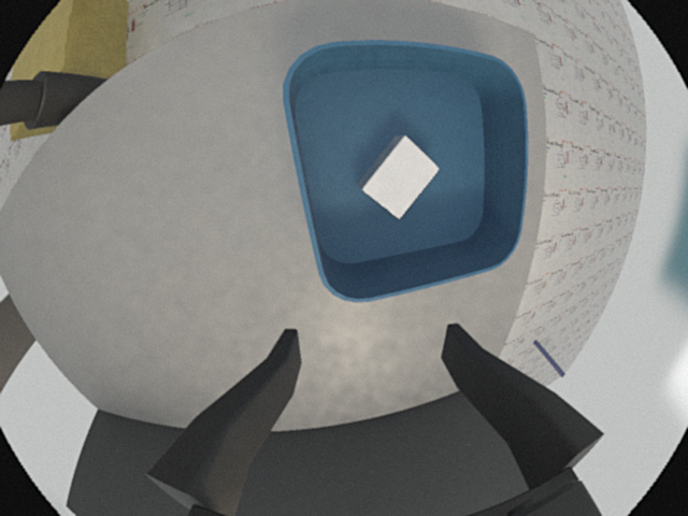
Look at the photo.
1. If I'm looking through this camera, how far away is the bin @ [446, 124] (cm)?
Roughly 20.1 cm.
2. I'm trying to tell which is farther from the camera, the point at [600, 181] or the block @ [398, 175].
The point at [600, 181] is the more distant one.
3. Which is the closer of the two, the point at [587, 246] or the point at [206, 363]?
Closer: the point at [206, 363]
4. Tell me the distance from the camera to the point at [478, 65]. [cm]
Its depth is about 13.7 cm.
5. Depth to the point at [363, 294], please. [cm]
20.7 cm or so.
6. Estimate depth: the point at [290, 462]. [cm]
It's about 37.0 cm away.
